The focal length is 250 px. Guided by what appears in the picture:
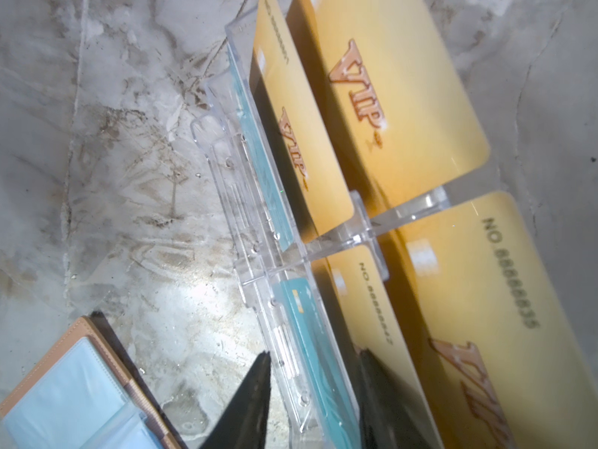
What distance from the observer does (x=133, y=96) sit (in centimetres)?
20.7

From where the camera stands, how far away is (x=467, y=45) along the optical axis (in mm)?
157

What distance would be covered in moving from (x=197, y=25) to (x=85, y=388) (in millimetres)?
263

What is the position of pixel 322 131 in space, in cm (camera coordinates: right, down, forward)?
(0.8, -2.8, 8.1)

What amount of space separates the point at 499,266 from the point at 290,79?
84 millimetres

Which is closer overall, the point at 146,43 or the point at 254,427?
the point at 254,427

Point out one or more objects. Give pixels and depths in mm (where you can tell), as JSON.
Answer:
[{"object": "clear acrylic rack", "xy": [232, 194]}, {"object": "teal card", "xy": [310, 333], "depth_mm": 117}]

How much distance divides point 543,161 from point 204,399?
0.27 metres

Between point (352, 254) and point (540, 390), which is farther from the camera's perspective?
point (352, 254)

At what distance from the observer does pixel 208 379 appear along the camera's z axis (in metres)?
0.18

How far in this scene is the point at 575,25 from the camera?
0.471 ft

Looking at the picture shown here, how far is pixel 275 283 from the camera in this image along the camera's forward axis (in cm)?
17.4

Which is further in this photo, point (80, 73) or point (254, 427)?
point (80, 73)

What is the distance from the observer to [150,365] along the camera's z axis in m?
0.19

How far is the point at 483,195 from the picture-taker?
0.06 meters

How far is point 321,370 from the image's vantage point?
11.7cm

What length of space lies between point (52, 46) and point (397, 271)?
0.32 meters

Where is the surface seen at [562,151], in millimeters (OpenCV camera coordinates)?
(160, -41, 142)
